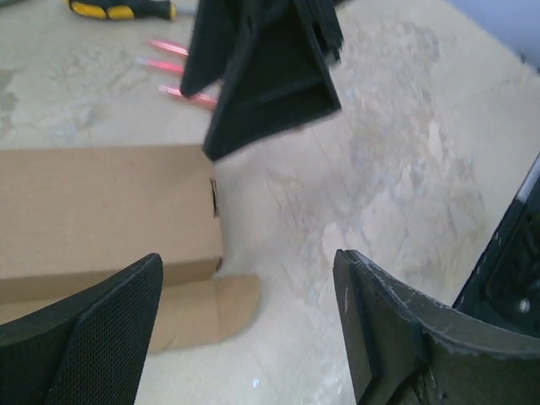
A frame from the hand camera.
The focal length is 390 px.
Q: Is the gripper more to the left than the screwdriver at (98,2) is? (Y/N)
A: N
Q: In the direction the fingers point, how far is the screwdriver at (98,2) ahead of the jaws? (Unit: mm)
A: About 299 mm along the axis.
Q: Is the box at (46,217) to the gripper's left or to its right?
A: My answer: left.
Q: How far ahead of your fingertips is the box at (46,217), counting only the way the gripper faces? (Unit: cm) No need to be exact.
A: Roughly 7 cm.
